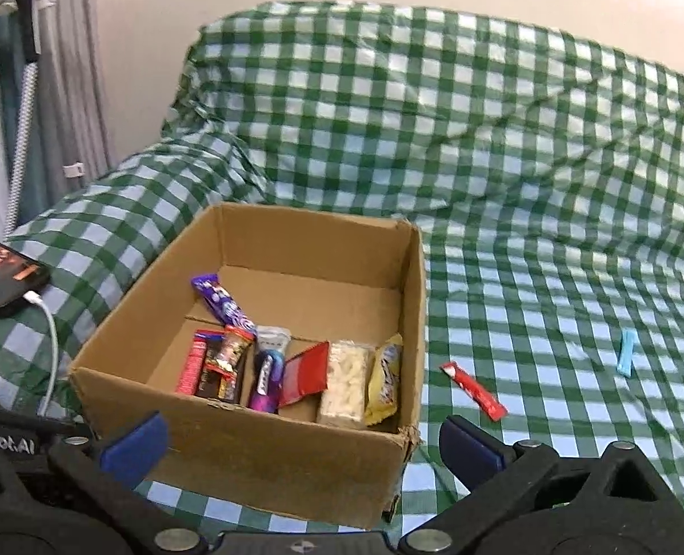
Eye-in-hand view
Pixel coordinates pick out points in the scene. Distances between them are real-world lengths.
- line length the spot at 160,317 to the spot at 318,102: 0.507 m
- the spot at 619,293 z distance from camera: 0.655 m
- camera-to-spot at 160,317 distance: 0.445 m
